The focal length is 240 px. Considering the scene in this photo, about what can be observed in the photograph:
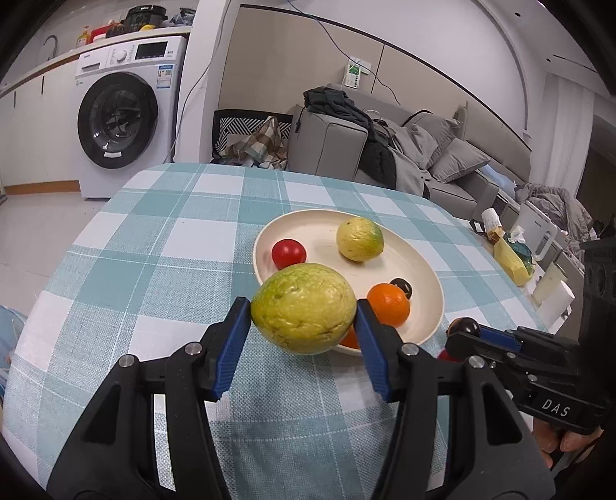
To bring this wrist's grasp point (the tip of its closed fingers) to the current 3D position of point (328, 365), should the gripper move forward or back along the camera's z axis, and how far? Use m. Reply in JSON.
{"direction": "forward", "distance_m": 0.028}

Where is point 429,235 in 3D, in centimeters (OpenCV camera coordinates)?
(22.6, -1.0, 37.7)

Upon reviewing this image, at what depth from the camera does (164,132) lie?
0.89 meters

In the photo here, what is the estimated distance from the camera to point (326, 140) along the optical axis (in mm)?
882

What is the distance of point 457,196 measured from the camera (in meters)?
1.21

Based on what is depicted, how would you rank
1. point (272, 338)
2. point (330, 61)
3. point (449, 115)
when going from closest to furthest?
point (272, 338), point (330, 61), point (449, 115)

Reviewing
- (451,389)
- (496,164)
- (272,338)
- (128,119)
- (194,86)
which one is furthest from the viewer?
(496,164)

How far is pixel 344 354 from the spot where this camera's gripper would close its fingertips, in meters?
0.07

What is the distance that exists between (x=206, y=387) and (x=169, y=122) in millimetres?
1159

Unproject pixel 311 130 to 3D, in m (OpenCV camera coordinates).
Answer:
(0.049, -0.525, 1.041)

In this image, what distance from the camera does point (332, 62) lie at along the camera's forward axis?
130.6 cm

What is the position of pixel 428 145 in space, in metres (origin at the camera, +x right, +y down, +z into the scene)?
(0.776, -0.582, 1.210)

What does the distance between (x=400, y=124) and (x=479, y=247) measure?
1.54 m

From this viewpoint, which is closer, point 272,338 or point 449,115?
point 272,338

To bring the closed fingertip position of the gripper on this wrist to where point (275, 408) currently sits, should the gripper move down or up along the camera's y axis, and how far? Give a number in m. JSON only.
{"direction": "down", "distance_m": 0.073}

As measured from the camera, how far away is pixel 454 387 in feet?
0.20

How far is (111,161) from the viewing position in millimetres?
831

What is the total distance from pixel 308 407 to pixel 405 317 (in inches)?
4.18

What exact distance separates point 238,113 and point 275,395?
1.62 metres

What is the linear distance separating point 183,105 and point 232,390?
1.15m

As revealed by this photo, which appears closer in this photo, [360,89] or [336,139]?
[336,139]

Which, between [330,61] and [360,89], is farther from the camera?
[360,89]

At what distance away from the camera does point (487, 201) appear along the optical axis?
130.0cm

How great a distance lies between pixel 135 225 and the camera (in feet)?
0.77

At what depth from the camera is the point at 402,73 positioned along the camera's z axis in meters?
1.41

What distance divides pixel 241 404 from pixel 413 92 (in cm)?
215.3

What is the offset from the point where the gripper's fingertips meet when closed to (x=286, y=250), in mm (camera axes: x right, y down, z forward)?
(-13, -27, 82)
